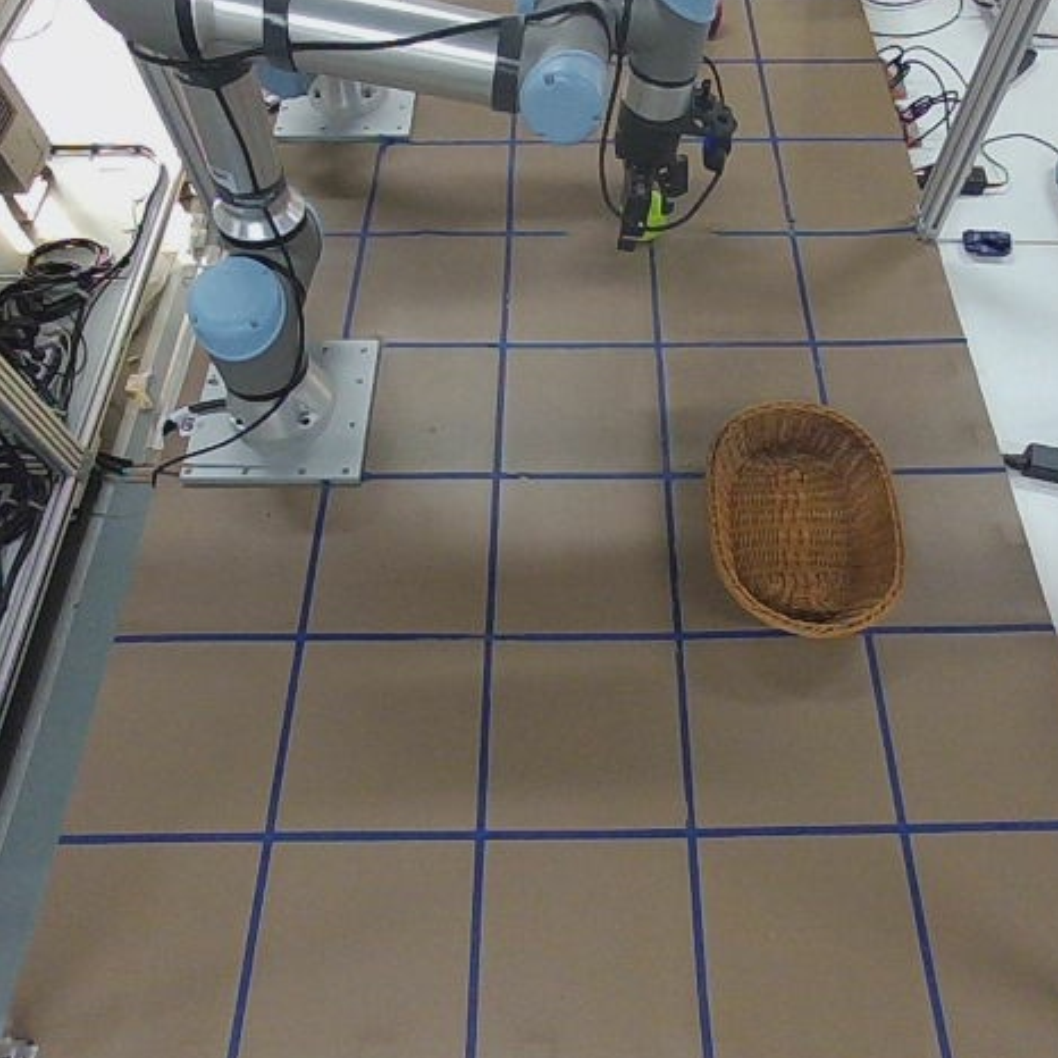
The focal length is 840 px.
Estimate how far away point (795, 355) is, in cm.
129.1
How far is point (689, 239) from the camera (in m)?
1.415
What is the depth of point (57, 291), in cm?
224.6
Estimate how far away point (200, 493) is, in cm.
117.1
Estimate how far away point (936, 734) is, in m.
0.999
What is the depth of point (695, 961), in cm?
88.6
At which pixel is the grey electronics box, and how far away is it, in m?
(5, 148), 2.208 m
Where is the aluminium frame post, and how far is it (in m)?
(1013, 32), 1.101 m
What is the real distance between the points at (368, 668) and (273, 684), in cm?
11.7
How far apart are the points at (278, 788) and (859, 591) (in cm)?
74.6
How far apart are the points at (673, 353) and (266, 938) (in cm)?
94.0
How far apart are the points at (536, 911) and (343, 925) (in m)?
0.209
